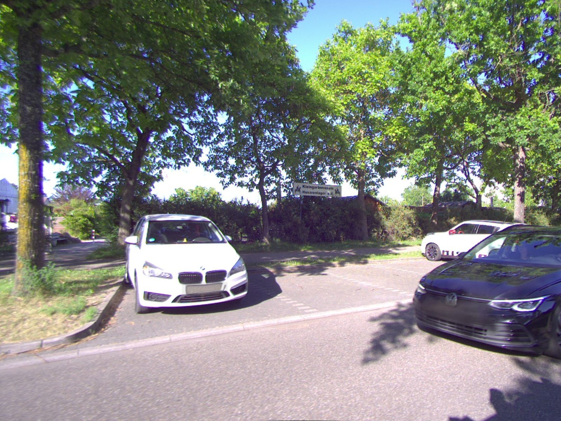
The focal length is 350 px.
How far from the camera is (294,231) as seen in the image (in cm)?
1640

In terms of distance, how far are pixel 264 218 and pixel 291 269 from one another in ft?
21.5

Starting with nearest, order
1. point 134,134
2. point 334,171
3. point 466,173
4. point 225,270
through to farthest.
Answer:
point 225,270
point 134,134
point 334,171
point 466,173

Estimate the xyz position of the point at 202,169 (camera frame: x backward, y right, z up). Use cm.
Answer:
(-1776, -391, 199)

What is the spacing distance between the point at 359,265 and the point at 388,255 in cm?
218

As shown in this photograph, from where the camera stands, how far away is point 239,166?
19.5 m

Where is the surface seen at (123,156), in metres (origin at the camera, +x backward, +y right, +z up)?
(-16.43, -7.17, 2.35)

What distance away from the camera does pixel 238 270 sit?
5.93 m

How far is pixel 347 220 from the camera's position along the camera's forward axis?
18.7 metres

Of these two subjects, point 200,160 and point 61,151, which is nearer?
point 61,151

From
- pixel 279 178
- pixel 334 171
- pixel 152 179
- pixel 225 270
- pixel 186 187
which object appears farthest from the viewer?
pixel 186 187

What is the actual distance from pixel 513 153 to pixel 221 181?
13.6 metres

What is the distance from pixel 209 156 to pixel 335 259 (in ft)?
30.6

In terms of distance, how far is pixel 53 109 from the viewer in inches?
398

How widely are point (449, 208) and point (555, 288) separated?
70.4ft

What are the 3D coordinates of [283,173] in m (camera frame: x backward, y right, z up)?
(-18.51, 0.19, 1.88)

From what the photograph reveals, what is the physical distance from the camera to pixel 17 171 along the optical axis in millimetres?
5900

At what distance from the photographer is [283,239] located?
16692mm

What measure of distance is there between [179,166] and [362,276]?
34.0ft

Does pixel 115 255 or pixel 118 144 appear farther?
pixel 118 144

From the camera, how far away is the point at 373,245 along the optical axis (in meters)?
16.6

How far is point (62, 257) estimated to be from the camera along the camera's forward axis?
37.9ft

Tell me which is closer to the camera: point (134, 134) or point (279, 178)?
point (134, 134)
